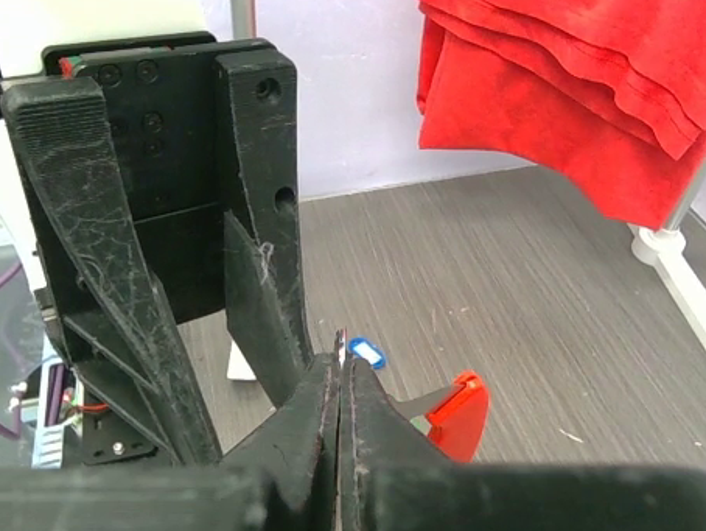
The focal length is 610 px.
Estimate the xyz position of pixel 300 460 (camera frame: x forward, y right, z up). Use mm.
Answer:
(81, -7, -26)

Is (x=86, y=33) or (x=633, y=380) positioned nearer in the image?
(x=86, y=33)

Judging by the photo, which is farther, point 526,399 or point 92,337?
point 526,399

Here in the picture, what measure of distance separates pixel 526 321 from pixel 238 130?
0.582 m

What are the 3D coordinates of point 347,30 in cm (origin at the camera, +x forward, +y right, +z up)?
(77.0, -0.7, 29.0)

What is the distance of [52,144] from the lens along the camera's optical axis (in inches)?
5.83

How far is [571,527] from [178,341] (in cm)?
14.8

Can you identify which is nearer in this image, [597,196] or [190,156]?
[190,156]

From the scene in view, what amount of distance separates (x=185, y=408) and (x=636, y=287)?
0.693m

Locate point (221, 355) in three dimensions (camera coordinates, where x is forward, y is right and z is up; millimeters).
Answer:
(661, -143, -98)

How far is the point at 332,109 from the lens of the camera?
0.837 meters

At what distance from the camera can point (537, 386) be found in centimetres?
63.3

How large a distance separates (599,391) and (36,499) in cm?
66.6

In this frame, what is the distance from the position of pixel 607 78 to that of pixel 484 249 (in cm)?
28.9

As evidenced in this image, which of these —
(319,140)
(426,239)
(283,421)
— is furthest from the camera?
(319,140)

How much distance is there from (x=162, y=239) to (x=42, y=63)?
0.061 m

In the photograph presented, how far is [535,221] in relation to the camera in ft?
2.711

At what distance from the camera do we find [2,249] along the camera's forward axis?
2.558ft

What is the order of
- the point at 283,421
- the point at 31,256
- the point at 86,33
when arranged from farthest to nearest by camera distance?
1. the point at 31,256
2. the point at 86,33
3. the point at 283,421

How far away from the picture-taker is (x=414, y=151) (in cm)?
90.5

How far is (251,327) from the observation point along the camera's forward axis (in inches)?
8.00

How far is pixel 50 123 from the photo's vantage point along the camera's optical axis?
0.147 m

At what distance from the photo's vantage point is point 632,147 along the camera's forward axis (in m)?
0.585
